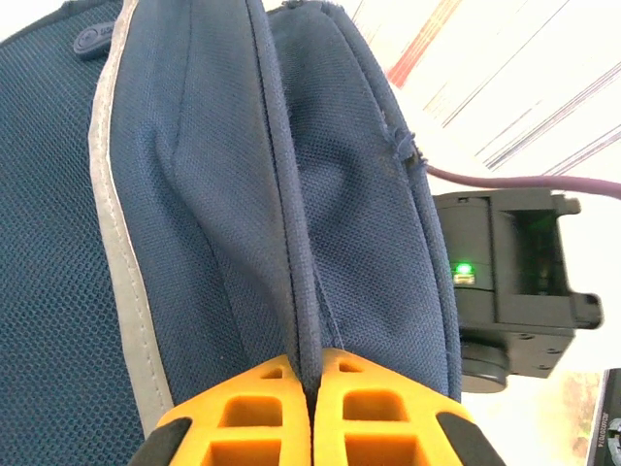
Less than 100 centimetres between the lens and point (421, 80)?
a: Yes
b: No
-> a
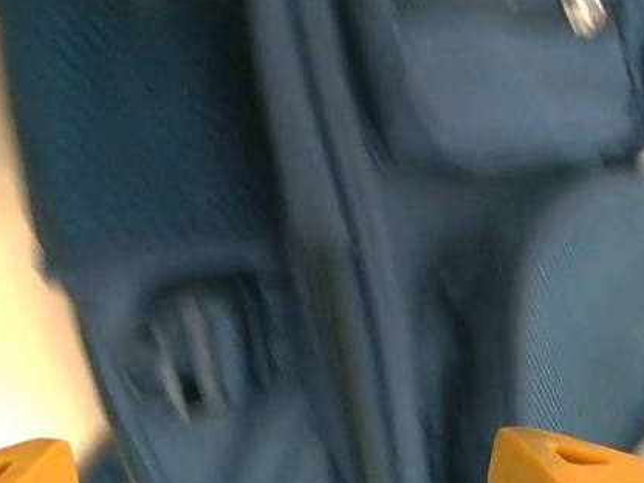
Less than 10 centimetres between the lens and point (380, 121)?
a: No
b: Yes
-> a
